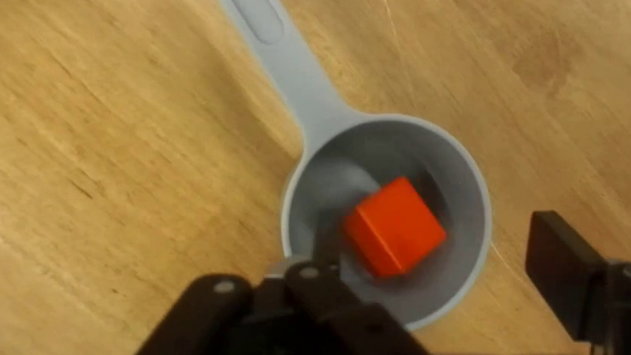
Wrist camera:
What's the z-distance of the spot at 314,96 from the camera?
A. 19.7 cm B. 40.3 cm
A
What's the z-distance of the spot at 31,30 from the camera?
A. 95.7 cm B. 194.0 cm C. 47.2 cm D. 23.3 cm
D
What's the z-distance of the spot at 576,254 from the camera?
A. 6.2 cm B. 2.9 cm C. 13.2 cm
C
What's the z-distance of the spot at 127,1 from the camera?
A. 23.9 cm B. 7.6 cm C. 11.2 cm D. 16.3 cm
A
